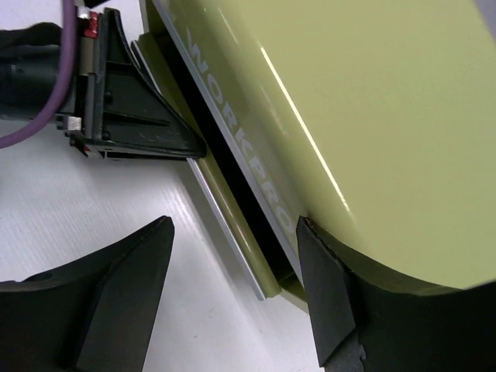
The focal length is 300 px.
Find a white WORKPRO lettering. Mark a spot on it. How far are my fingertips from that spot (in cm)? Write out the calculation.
Where the fingertips would meet: at (235, 224), depth ~ 14.9 cm
White WORKPRO lettering: at (257, 167), depth ~ 17.3 cm
Ahead = object depth - fingertip depth = 17.3 - 14.9 = 2.4 cm
Right of the fingertips ~ 1.2 cm
Down from the fingertips ~ -3.0 cm
Distance = sqrt(ahead**2 + right**2 + down**2) = sqrt(2.4**2 + 1.2**2 + (-3.0)**2) = 4.0 cm
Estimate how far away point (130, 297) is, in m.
0.10
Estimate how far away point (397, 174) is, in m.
0.14
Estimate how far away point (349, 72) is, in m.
0.14
